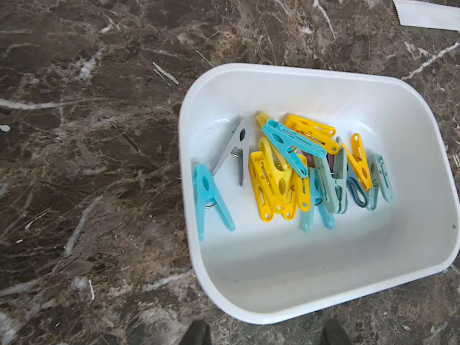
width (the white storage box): 16 centimeters
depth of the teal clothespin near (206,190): 24 centimeters
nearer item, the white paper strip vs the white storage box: The white storage box
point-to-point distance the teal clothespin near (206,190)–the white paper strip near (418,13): 40 centimeters
